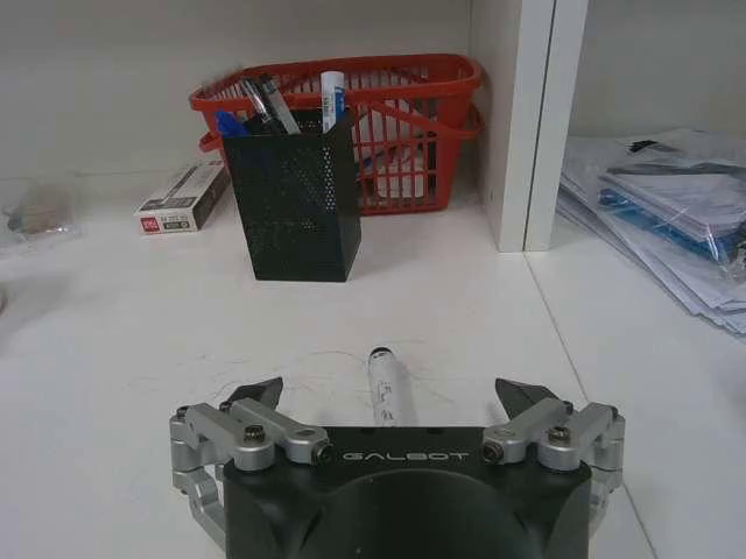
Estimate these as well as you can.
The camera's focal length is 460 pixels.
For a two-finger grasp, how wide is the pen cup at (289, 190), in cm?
The span of the pen cup at (289, 190) from edge to edge is 9.2 centimeters.
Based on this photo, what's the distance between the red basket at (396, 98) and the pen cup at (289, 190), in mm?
The distance from the red basket at (396, 98) to the pen cup at (289, 190) is 121 millimeters.
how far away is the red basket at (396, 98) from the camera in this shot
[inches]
The z-distance from the camera to the red basket at (396, 98) is 13.8 inches.
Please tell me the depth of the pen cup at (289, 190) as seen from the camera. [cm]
In camera coordinates, the pen cup at (289, 190) has a depth of 30.2 centimeters.
